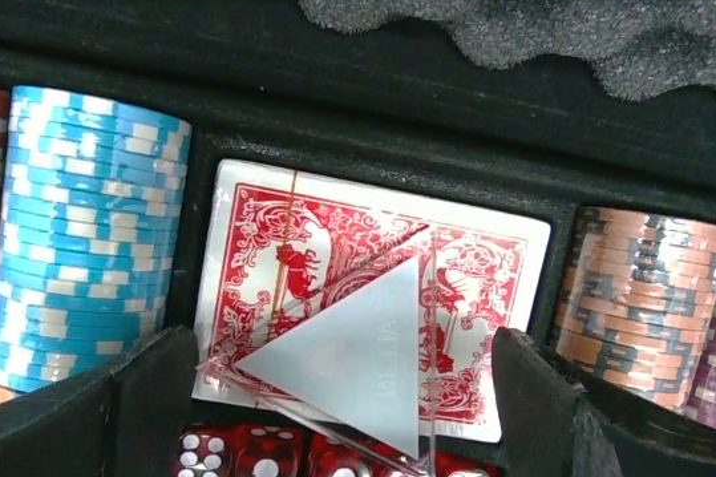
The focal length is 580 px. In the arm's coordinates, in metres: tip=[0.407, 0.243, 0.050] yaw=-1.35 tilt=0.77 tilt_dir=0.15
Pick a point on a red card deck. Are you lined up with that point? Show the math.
Red card deck: pixel (484, 281)
Where the gripper would land if lowered vertically: (340, 339)
Offset right in the image ≈ 0.040 m
Offset up in the image ≈ 0.014 m
Image right, in the arm's axes = (cos(yaw), sin(yaw)) = (cos(-1.35), sin(-1.35)) = (0.219, -0.976)
Image up, in the arm's axes = (-sin(yaw), cos(yaw)) = (0.976, 0.219)
Move = offset right × image right + offset up × image up = 0.040 × (0.219, -0.976) + 0.014 × (0.976, 0.219) = (0.022, -0.036) m
Target = tip + move = (0.407, 0.243) + (0.022, -0.036) = (0.429, 0.207) m
Distance to move = √(0.022² + (-0.036)²) = 0.042 m
Lined up (within 0.02 m)? 0.042 ≥ 0.02, so no
